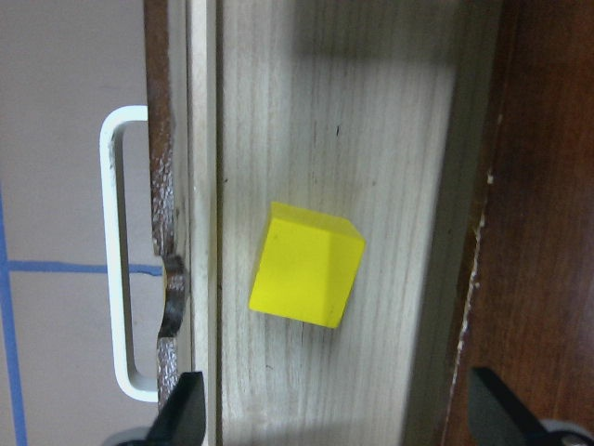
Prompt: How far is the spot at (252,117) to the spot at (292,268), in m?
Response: 0.088 m.

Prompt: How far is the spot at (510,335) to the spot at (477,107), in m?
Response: 0.129 m.

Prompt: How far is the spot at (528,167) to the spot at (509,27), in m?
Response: 0.057 m.

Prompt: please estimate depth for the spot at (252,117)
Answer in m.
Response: 0.244 m.

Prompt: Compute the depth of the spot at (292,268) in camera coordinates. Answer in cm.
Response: 22.0 cm.

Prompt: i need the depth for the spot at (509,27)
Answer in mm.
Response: 167 mm.

